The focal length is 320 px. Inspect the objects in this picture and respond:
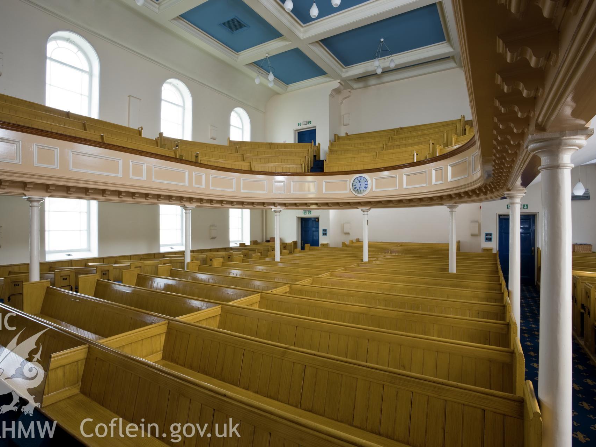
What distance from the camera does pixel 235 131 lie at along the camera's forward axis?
15.9 metres

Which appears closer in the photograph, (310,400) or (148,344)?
(310,400)

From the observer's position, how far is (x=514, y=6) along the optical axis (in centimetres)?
105

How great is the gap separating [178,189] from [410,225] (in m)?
10.1

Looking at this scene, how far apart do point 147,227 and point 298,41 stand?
29.3 ft

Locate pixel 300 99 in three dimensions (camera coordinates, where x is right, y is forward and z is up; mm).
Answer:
(85, 16417, 6349)

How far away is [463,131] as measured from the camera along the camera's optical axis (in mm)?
12101

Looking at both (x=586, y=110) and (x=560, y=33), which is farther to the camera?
(x=586, y=110)

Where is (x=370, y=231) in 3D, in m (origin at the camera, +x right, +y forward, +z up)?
(3.30, 14.83, -0.37)

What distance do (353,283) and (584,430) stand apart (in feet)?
10.8

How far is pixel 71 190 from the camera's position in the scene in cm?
624

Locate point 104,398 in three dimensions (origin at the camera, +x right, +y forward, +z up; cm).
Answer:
(-153, 249, -138)

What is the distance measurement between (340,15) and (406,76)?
17.3ft

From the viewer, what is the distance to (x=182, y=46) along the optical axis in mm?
12438

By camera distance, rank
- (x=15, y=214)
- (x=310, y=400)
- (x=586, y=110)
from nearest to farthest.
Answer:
(x=586, y=110) < (x=310, y=400) < (x=15, y=214)

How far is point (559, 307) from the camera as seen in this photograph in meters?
2.19

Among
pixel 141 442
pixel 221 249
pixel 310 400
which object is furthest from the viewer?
pixel 221 249

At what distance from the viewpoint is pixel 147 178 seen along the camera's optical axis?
720 cm

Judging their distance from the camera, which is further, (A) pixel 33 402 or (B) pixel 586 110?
(A) pixel 33 402

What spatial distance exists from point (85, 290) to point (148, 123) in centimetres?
785

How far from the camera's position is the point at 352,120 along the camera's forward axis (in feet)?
54.3

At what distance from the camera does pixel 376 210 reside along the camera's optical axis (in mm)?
14794

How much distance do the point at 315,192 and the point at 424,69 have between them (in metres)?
9.26
